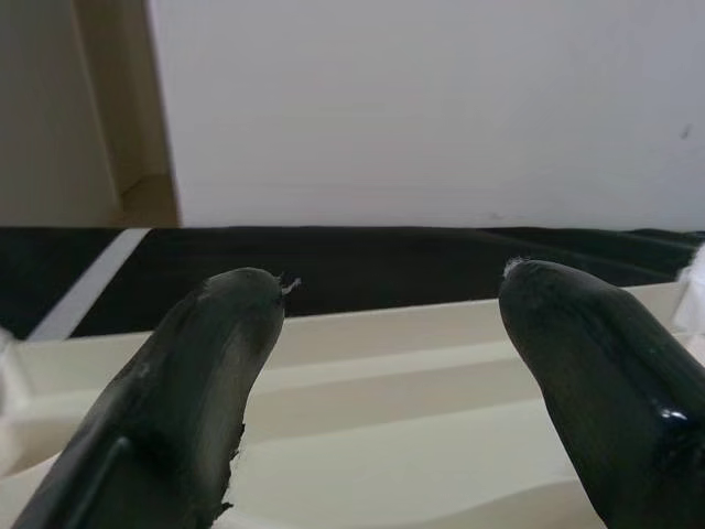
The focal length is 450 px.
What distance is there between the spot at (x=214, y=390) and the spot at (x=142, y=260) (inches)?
Around 17.0 in.
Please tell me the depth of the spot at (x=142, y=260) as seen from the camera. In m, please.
Around 0.451 m.
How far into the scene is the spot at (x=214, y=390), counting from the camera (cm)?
Around 6.5 cm.
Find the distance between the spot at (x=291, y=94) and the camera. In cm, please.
Around 45.6 cm.
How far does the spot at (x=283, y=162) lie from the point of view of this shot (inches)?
Around 19.1 in.
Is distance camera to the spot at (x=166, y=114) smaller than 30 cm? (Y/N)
N.
